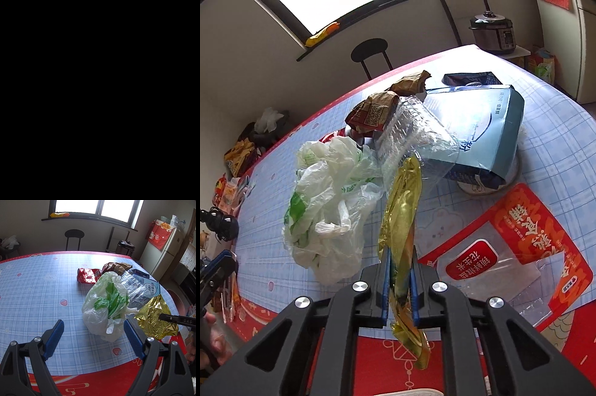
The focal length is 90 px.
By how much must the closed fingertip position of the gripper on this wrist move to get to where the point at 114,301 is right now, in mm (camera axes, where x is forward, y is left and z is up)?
(83, -44, 26)

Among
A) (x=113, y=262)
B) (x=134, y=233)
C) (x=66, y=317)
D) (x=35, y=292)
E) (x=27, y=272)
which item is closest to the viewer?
(x=66, y=317)

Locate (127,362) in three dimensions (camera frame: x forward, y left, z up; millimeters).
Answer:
(221, -90, -194)

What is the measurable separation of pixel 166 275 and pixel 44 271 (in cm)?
233.4

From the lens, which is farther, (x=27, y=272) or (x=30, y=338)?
(x=27, y=272)

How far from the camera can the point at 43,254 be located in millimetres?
480

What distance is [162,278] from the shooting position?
1.78m

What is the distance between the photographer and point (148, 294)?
0.31 m

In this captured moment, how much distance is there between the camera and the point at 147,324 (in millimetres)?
238

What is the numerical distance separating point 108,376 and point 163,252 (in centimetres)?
180.7

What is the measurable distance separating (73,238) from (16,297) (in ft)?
3.98

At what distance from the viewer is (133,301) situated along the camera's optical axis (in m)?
0.31

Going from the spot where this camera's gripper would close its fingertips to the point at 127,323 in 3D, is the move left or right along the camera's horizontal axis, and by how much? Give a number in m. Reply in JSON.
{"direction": "right", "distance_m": 0.040}

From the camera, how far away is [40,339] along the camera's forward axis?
66 mm

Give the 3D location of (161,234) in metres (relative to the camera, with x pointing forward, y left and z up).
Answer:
(1.059, -1.143, 1.128)

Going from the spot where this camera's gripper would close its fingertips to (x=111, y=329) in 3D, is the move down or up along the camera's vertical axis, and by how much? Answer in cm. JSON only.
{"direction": "down", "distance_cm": 3.0}

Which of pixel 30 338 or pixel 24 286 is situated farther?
pixel 24 286

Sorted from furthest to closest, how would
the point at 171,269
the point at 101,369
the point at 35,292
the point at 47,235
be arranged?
1. the point at 171,269
2. the point at 47,235
3. the point at 35,292
4. the point at 101,369

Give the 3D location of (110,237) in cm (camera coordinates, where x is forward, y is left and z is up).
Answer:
(130.5, -22.2, 100.4)

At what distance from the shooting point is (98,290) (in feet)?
0.81

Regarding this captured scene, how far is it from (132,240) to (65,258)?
5.172ft

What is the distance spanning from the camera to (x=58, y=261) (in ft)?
1.48

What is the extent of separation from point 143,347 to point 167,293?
51.4 cm

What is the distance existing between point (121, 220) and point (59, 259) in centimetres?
154.7

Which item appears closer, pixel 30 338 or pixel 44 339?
pixel 44 339

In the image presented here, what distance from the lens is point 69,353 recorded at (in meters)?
0.21

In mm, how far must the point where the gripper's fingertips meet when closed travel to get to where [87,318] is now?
84
